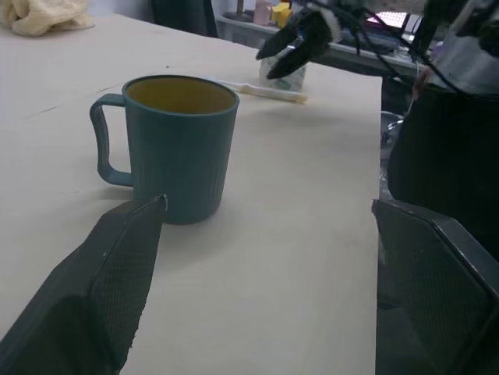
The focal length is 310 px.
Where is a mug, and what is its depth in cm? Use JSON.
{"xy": [181, 117], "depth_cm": 18.8}
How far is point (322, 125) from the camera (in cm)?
44.6
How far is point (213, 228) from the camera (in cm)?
23.9
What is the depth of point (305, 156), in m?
0.36
